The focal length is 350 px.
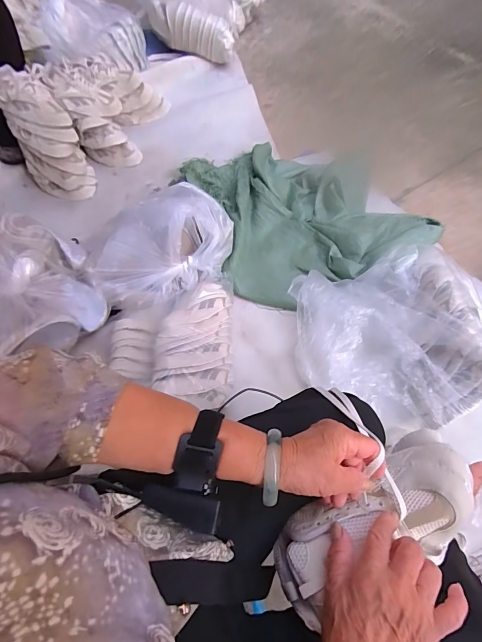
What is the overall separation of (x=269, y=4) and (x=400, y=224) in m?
1.45

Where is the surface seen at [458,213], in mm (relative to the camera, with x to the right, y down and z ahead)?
(674, -326, 1031)

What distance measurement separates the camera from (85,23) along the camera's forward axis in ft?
5.16

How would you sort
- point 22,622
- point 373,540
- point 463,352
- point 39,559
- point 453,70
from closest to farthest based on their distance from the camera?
point 22,622, point 39,559, point 373,540, point 463,352, point 453,70

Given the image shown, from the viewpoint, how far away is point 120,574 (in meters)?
0.21

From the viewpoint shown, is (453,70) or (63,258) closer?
(63,258)

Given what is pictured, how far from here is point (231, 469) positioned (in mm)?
293

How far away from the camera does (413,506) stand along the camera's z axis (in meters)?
0.32

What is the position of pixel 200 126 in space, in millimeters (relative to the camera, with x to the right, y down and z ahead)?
(-128, -700, 1399)

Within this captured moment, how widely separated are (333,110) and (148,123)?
69.7 centimetres

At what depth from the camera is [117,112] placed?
1.34 m

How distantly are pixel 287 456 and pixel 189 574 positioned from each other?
12.4 cm

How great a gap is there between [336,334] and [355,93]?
1.18 metres

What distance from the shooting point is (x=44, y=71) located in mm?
1206

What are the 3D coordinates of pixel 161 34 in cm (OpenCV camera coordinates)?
(-29.6, -115.7, 161.6)

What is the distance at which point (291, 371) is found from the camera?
0.87 meters

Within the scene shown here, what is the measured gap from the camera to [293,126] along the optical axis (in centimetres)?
138.1

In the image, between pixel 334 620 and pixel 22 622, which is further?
pixel 334 620

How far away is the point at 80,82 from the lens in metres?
1.28

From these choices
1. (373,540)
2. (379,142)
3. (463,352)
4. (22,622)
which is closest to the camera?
(22,622)

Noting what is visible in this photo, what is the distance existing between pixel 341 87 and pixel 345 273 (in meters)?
0.95

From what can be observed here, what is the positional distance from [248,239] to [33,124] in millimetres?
704

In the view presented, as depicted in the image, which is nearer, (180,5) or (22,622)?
(22,622)
